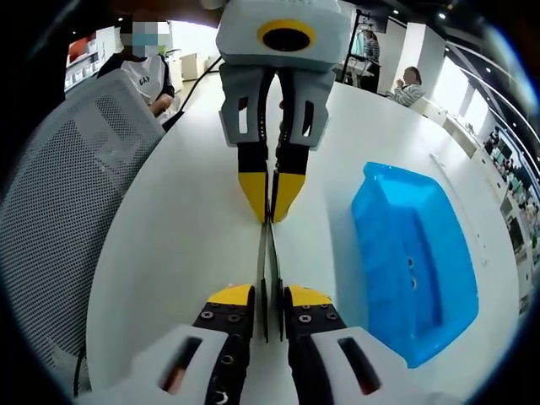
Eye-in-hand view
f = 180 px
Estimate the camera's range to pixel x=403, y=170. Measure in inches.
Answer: 5.6 inches.
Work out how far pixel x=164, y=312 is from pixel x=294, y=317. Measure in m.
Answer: 0.102 meters.
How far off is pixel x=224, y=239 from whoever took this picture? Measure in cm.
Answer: 14.5 centimeters.
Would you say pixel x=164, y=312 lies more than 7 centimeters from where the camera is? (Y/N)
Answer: Y.
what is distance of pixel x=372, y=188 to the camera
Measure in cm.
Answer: 13.0 centimeters.
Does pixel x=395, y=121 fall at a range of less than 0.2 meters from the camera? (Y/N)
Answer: N.
